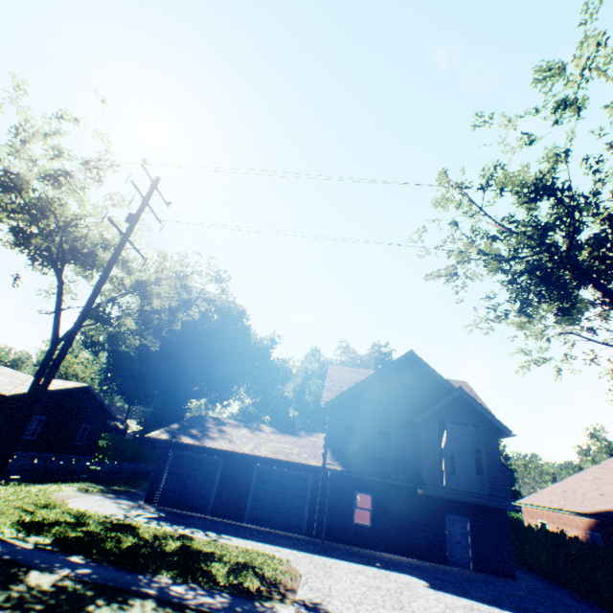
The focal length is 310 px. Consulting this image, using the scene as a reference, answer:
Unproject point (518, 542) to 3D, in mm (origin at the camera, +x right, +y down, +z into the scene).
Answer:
(13130, 14612, 18969)

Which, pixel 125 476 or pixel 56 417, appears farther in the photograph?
pixel 125 476

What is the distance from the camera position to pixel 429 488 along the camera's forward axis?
1633 cm

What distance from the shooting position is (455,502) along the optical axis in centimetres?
1688

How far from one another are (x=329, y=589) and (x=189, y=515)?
33.4ft

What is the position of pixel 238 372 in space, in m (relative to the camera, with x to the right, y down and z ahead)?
(-11.91, 11.41, 53.31)

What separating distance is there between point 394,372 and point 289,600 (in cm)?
1412

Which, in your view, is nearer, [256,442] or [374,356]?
[256,442]

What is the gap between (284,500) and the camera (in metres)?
17.6

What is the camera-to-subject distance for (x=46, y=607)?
5.98 metres

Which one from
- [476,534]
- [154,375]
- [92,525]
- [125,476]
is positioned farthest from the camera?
[154,375]

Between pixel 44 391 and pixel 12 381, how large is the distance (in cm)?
2200

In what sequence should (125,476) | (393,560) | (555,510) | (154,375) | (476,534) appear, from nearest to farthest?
(393,560)
(476,534)
(555,510)
(125,476)
(154,375)

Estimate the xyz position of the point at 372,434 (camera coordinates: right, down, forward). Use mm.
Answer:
(4030, 7855, 18828)

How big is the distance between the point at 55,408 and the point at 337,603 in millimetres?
26488

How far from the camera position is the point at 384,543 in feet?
53.4

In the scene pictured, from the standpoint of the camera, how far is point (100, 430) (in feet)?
97.2

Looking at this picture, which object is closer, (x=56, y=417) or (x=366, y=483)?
(x=366, y=483)

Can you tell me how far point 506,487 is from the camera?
1682 inches

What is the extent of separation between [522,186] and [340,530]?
64.5 ft

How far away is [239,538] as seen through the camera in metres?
13.8

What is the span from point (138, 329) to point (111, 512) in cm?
993

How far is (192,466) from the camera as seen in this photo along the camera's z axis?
18781 mm
